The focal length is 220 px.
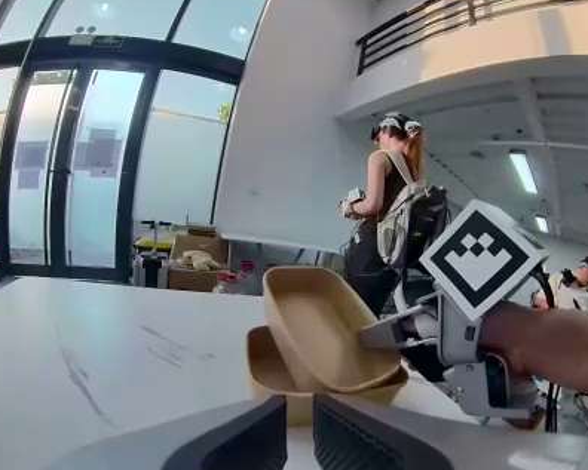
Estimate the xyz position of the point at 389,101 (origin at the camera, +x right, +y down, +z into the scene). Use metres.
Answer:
(0.971, -1.431, 2.185)

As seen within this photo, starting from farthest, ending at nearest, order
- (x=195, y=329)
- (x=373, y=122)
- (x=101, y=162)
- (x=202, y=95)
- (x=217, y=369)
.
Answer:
(x=373, y=122) > (x=202, y=95) > (x=101, y=162) > (x=195, y=329) > (x=217, y=369)

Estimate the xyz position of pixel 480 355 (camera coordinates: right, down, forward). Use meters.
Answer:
(0.139, 0.081, 0.120)

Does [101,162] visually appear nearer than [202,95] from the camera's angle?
Yes

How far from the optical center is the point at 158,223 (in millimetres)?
1697

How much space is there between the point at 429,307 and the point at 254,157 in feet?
8.466

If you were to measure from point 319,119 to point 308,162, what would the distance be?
0.584 meters

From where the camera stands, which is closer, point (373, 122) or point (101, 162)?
point (101, 162)

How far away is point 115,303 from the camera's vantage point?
0.298 meters

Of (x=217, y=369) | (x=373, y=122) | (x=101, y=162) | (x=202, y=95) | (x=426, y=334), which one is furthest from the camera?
(x=373, y=122)

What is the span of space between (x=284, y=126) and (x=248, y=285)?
1851mm

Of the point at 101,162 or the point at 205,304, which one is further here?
the point at 101,162

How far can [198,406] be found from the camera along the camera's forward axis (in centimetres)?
14.8

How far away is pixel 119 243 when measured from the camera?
87.57 inches

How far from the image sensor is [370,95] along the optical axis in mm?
2310

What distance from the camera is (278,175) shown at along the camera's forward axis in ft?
8.598

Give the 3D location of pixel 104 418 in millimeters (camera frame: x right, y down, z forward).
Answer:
(-154, 135, 106)

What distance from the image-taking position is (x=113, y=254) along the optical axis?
2226 mm

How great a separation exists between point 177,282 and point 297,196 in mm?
1688

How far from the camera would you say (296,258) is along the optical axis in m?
2.359

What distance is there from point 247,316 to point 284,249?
77.85 inches

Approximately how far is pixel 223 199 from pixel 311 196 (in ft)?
3.396

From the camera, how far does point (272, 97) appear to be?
2.520 m
